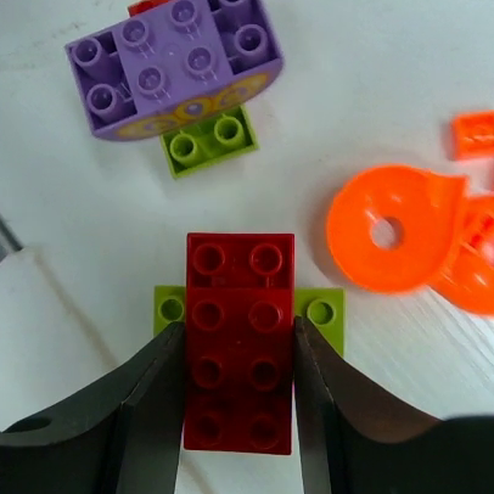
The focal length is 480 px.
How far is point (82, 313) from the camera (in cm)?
20.4
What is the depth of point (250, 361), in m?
0.134
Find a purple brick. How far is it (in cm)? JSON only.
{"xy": [189, 59], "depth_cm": 14.1}
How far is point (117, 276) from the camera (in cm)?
20.4
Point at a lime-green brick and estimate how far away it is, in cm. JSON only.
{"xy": [224, 136], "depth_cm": 16.4}
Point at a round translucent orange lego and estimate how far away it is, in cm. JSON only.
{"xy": [394, 222], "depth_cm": 18.5}
